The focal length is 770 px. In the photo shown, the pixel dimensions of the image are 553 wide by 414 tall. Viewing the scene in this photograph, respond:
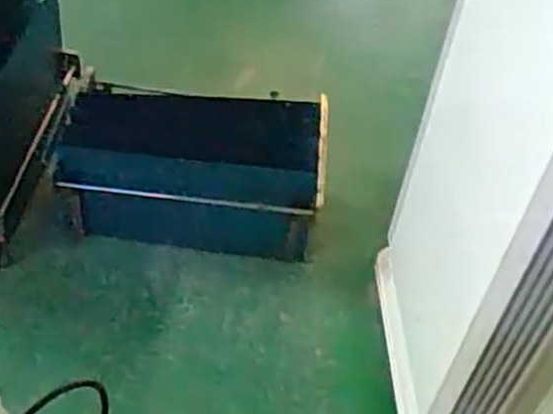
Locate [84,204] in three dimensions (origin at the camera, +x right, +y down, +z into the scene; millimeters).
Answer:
(-519, -8, 2065)

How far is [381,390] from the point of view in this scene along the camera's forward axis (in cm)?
173.2

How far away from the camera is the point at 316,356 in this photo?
1.812m

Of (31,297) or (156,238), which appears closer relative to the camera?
(31,297)

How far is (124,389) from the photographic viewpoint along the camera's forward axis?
174.1cm

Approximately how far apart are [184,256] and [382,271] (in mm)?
507

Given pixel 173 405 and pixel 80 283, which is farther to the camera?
pixel 80 283

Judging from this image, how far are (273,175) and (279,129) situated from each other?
138mm

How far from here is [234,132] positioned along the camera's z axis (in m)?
1.913

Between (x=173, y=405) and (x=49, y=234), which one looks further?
(x=49, y=234)

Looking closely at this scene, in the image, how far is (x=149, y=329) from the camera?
6.086 feet

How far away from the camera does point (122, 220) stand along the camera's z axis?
6.789 ft

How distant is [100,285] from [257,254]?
411 millimetres

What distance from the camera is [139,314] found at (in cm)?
187.9

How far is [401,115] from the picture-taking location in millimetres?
2503

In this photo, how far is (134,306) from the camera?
6.196ft

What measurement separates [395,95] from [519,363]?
4.734 feet

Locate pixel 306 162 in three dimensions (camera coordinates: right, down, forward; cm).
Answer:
(7.2, -10.6, 183.5)

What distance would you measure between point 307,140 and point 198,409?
69.0cm

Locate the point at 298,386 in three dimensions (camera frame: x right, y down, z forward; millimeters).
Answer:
(52, 415, 1769)

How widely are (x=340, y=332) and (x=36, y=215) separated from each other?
33.78 inches
